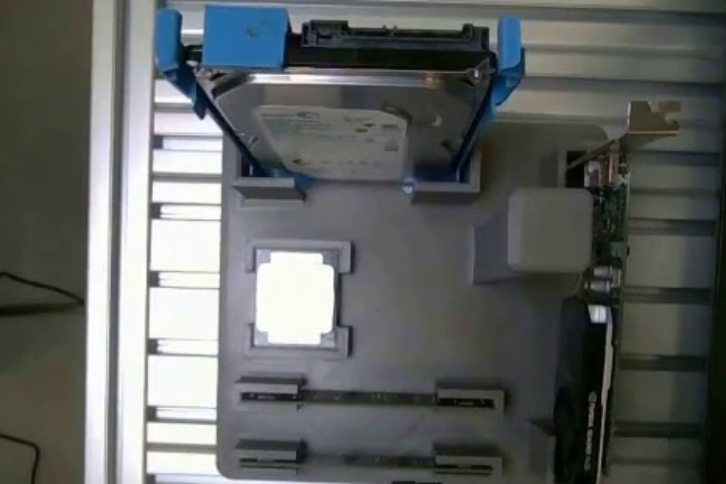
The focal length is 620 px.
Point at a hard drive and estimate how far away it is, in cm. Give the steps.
Location: (334, 101)
Endpoints: (180, 89), (498, 104)
Apparent size = √((498 - 180)² + (104 - 89)²) = 318 px
Actual size ≈ 11.2 cm
Distance from the camera = focal length × actual size / apparent size = 620 × 11.2 / 318 = 21.8 cm
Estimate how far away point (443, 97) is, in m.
0.212
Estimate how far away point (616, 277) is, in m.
0.268
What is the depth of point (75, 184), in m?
1.205
